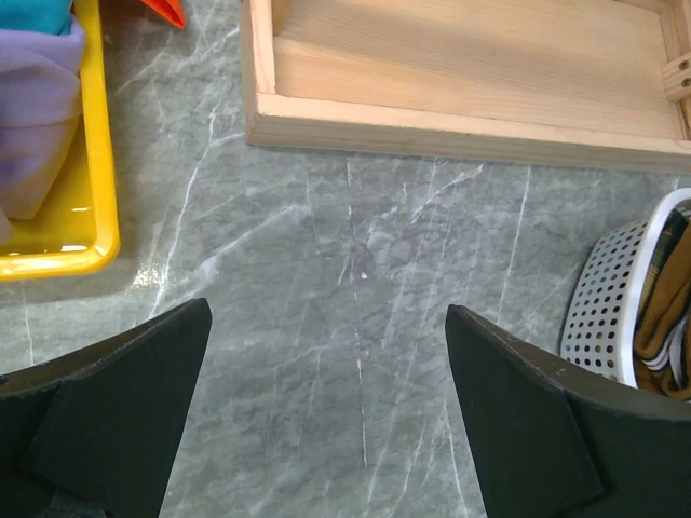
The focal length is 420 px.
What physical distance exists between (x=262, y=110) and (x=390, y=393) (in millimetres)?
233

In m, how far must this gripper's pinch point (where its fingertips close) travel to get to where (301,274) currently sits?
0.180

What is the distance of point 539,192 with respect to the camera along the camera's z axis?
17.00 inches

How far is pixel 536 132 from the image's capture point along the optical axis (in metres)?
0.371

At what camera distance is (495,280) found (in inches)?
15.52

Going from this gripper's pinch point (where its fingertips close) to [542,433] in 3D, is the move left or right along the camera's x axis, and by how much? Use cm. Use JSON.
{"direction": "right", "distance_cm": 4.3}

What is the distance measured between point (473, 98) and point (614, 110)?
0.206 m

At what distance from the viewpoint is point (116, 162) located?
0.290m

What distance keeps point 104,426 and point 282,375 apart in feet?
0.754

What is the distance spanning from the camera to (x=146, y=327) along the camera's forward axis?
11.3 cm

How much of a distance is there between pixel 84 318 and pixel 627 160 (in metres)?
0.531

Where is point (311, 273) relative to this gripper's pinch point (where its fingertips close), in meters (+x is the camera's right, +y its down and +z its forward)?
(-0.019, -0.008, 0.181)

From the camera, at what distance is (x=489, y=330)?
115mm

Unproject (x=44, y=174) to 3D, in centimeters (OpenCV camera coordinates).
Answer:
(-16.8, -4.9, 23.5)

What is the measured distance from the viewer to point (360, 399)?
0.329 meters

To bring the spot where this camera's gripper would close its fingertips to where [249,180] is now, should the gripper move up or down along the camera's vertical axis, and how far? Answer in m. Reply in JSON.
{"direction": "up", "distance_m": 0.080}

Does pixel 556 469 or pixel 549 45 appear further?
pixel 549 45

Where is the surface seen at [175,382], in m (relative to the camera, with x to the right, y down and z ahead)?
(-0.048, 0.035, 0.120)

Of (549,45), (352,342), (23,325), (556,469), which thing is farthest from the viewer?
(549,45)

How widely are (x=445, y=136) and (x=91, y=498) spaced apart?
331 mm

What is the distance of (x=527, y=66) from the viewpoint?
44.8 cm

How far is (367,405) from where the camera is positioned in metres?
0.330

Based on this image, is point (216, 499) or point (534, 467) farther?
point (216, 499)

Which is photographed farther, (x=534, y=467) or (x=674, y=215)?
(x=674, y=215)

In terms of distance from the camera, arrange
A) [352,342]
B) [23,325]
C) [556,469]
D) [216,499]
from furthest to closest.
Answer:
[352,342]
[216,499]
[23,325]
[556,469]

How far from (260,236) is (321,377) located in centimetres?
11.6

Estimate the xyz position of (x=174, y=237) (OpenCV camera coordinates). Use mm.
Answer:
(-120, -17, 297)
